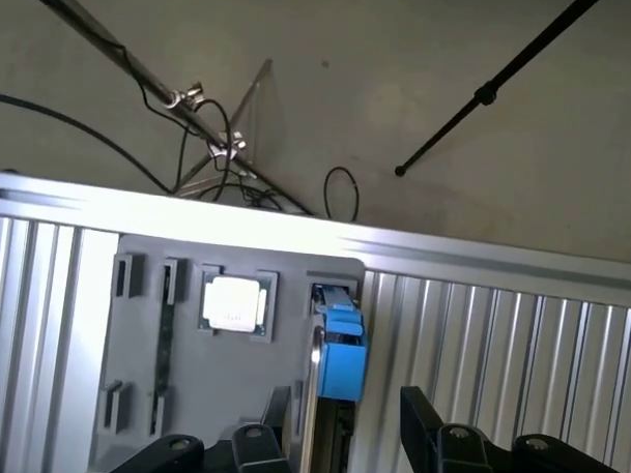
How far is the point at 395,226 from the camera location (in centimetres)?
119.1

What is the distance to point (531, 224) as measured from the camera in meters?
1.20

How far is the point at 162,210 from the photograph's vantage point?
34.5 centimetres

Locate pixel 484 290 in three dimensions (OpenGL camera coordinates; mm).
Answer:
(144, -46, -347)

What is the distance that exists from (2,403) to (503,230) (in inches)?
47.05

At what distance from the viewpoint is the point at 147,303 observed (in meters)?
0.34

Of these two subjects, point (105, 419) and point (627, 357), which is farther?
point (627, 357)

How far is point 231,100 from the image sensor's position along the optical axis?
118.4 centimetres

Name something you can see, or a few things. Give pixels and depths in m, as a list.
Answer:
- beige floor (450,71): 1.203 m

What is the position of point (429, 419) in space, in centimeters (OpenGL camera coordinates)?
(3.4, -5.5, -12.0)

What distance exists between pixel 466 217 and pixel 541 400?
907 millimetres

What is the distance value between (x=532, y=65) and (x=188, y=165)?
3.455ft

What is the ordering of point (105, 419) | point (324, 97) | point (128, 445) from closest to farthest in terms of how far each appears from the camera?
1. point (105, 419)
2. point (128, 445)
3. point (324, 97)

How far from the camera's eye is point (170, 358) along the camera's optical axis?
33.8 centimetres

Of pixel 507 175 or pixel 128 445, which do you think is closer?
pixel 128 445

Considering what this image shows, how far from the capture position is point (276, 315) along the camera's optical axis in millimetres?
339

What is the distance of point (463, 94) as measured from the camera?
3.946ft

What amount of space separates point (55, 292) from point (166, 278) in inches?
4.38
